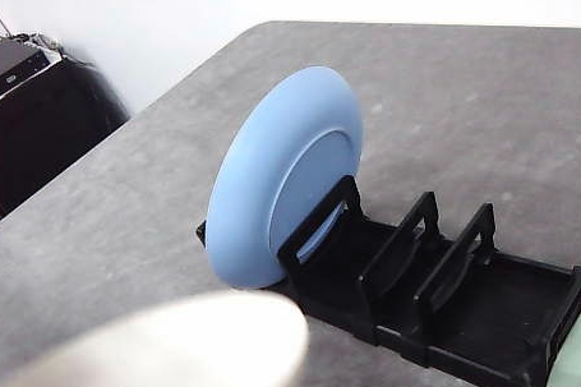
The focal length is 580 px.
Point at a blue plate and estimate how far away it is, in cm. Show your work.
Location: (298, 144)
Edges: (214, 271), (345, 82)
Apparent size = √((345 − 214)² + (271 − 82)²) = 230 px
True size ≈ 18.1 cm
Distance from the camera = focal length × true size ÷ apparent size = 580 × 18.1 ÷ 230 = 45.6 cm
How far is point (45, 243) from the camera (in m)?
0.759
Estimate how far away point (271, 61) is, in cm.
91.9
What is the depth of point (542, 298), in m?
0.443
